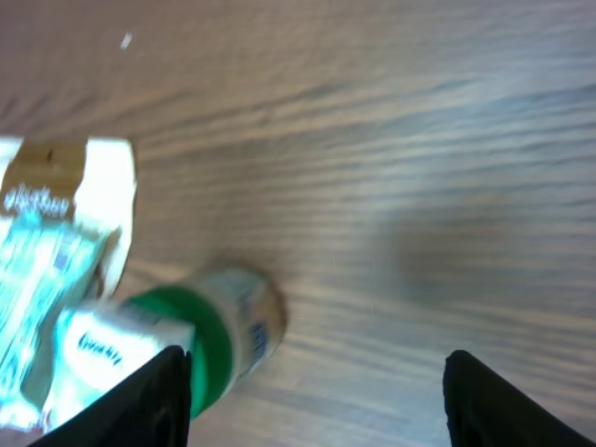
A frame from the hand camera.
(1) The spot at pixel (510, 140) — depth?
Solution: About 20 centimeters.
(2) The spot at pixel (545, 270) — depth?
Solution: About 19 centimeters.
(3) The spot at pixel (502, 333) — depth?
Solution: About 21 centimeters.
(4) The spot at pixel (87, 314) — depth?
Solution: About 17 centimeters.
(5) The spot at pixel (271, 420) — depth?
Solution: About 27 centimeters.
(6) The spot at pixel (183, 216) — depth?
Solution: About 28 centimeters.
